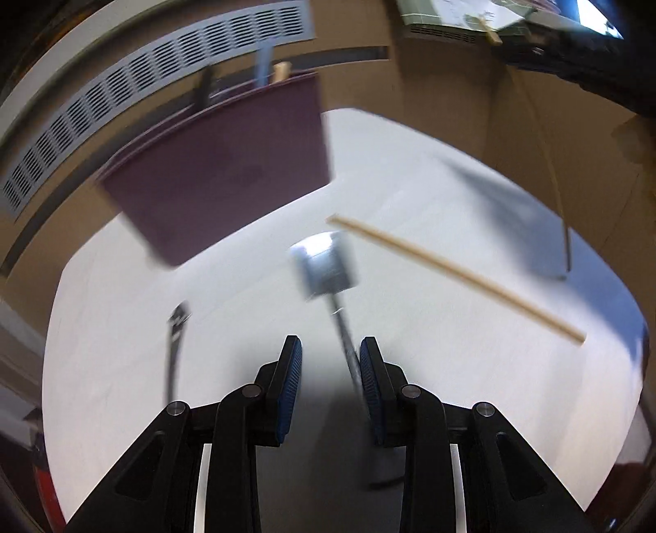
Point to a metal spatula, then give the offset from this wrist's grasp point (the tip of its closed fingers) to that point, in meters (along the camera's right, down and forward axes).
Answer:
[326, 269], offset (-0.001, -0.040, 0.023)

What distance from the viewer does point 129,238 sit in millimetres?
235

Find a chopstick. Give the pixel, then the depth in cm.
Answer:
(457, 272), 14.2 cm

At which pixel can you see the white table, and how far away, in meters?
(123, 312), 0.165 meters

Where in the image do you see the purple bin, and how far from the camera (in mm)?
(222,176), 159 mm

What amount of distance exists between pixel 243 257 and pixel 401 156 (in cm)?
18.8

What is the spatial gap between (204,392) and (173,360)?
0.115ft

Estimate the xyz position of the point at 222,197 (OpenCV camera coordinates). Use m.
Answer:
(-0.079, -0.060, 0.170)

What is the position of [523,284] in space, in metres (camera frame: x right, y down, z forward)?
(0.126, 0.004, 0.128)

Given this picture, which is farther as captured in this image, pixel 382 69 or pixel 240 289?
pixel 382 69

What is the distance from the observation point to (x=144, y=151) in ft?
0.368

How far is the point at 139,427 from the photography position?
10.5 cm

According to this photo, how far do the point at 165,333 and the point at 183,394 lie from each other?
0.050 metres

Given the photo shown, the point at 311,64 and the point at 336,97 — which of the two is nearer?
the point at 311,64

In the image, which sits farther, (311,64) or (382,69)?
(382,69)

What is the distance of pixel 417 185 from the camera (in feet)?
0.658

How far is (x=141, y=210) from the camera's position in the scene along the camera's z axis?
0.136m

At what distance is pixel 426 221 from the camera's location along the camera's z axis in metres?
0.173

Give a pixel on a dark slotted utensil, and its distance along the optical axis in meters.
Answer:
(174, 340), 0.142 meters

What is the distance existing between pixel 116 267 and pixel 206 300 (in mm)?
162

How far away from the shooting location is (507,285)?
0.427ft

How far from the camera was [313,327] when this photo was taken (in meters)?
0.136
